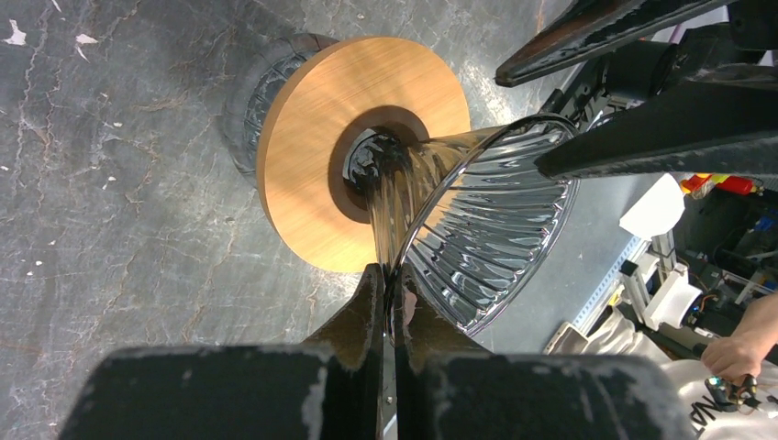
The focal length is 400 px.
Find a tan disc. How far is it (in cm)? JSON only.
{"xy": [376, 82], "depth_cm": 17.6}
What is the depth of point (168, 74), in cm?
21.9
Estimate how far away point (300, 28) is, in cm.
25.0
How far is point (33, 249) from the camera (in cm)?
21.6
